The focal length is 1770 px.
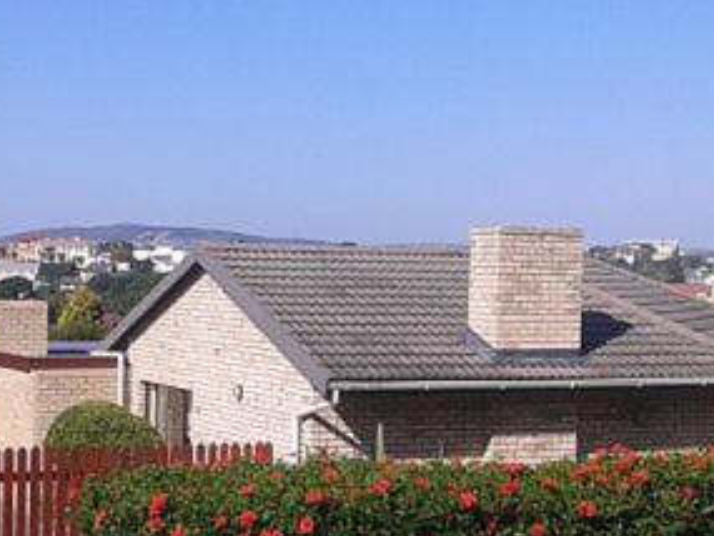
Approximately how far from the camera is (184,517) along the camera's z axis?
12210 millimetres

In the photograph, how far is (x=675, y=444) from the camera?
19.7 meters

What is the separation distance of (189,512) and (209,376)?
27.8ft

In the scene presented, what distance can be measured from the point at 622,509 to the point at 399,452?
5016 millimetres

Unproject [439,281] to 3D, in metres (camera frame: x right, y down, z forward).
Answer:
(0.99, 0.17, 21.24)

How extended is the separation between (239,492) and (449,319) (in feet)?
25.1

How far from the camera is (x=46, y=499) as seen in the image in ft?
48.8

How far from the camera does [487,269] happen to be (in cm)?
1892

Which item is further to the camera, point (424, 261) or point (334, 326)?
point (424, 261)

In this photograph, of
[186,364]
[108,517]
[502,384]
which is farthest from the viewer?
[186,364]

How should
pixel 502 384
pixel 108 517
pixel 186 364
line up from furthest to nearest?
pixel 186 364
pixel 502 384
pixel 108 517

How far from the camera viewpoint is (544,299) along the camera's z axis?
18966mm

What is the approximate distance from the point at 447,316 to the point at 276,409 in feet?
7.92

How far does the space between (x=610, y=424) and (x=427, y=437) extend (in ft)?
7.87

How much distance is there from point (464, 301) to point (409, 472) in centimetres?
781

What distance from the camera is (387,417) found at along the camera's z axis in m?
17.8

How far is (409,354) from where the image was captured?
18.1 meters

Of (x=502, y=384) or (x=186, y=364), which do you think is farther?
(x=186, y=364)

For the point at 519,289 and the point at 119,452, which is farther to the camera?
the point at 519,289

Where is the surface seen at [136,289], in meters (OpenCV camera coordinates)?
(-9.66, 0.94, 77.37)

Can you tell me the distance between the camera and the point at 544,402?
18651mm

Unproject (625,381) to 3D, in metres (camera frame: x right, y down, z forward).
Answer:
(2.85, 1.21, 18.76)

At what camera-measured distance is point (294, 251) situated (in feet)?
68.9
